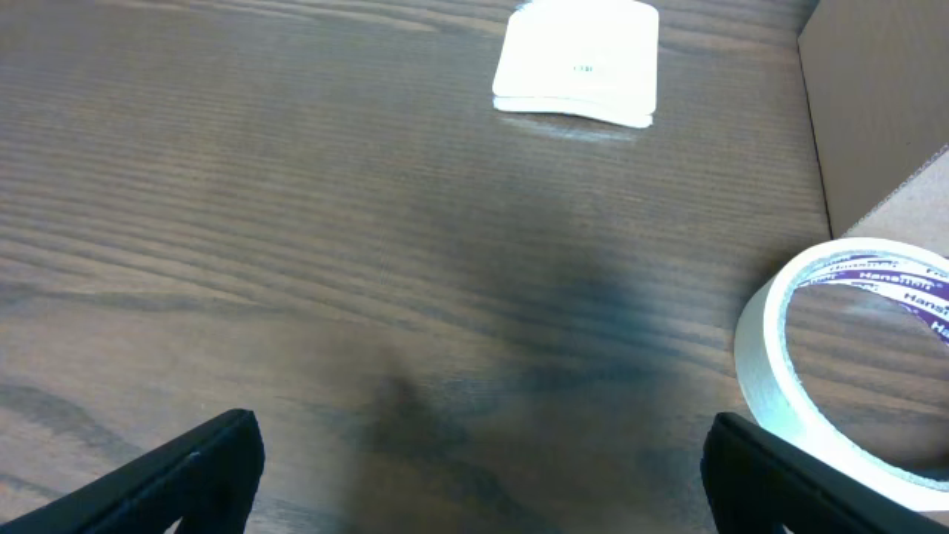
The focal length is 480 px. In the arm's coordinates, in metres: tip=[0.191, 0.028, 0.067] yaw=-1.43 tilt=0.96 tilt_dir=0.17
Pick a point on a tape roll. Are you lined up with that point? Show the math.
Tape roll: pixel (887, 267)
Going straight down, the gripper lands at: (482, 478)
Gap right in the picture ≈ 0.151 m
Gap up in the picture ≈ 0.070 m
Picture right, in the arm's axes = (cos(yaw), sin(yaw)) = (cos(-1.43), sin(-1.43)) = (0.140, -0.990)
Picture up, in the arm's axes = (-sin(yaw), cos(yaw)) = (0.990, 0.140)
Move = gap right * picture right + gap up * picture up = 0.151 * (0.140, -0.990) + 0.070 * (0.990, 0.140) = (0.090, -0.140) m
New position = tip + move = (0.191, 0.028) + (0.090, -0.140) = (0.281, -0.112) m
Distance to move = sqrt(0.090^2 + (-0.140)^2) = 0.166 m
Lined up (within 0.02 m)? 0.166 >= 0.02, so no
